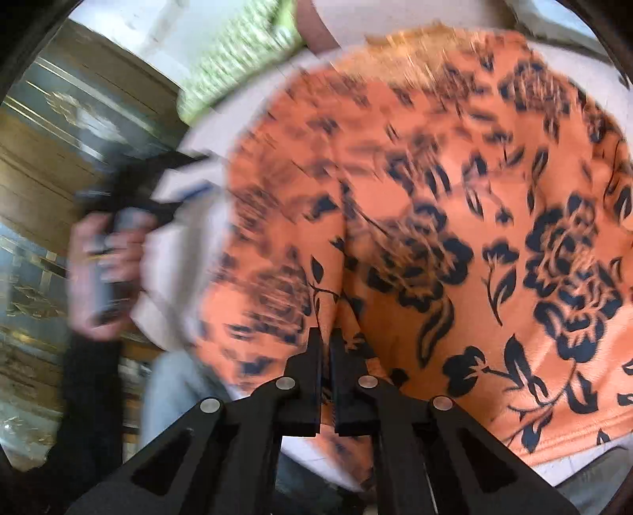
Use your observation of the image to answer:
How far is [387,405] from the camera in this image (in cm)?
6.8

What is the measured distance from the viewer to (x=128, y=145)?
81.9 cm

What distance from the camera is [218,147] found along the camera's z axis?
450mm

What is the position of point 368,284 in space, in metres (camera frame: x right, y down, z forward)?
(0.033, 0.010, 0.162)

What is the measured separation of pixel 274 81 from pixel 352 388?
0.627 meters

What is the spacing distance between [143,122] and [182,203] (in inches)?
45.64

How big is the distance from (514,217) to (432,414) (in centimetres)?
14.1

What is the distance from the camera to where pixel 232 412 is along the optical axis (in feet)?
0.214

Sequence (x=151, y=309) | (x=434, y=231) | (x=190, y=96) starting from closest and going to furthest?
(x=434, y=231) < (x=151, y=309) < (x=190, y=96)

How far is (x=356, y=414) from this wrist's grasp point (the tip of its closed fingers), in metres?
0.063

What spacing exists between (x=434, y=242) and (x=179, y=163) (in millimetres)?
306

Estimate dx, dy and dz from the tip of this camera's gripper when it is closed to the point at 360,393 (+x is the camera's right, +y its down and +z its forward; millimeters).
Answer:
(13, 5, -54)

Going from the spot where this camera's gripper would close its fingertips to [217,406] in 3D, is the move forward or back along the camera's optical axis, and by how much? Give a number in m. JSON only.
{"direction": "back", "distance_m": 0.064}

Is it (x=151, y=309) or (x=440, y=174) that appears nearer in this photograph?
(x=440, y=174)

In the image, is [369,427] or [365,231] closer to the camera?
[369,427]

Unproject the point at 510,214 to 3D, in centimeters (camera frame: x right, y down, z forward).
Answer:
(13.1, -3.7, 12.7)

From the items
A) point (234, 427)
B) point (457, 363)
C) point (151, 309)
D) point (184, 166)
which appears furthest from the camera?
point (151, 309)

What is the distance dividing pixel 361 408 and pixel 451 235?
0.126 metres

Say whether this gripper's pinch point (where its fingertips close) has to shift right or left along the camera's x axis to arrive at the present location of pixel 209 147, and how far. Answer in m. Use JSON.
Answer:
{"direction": "left", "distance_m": 0.264}

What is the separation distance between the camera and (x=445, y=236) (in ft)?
0.482

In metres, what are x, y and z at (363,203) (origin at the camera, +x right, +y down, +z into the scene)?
(0.034, -0.052, 0.185)

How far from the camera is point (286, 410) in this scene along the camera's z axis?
7.0cm

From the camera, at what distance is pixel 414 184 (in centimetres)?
17.0

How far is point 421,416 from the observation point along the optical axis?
0.064 meters

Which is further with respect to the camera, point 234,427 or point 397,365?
point 397,365

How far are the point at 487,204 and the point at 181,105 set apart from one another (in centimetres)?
94.9

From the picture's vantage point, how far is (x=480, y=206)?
14.0 cm
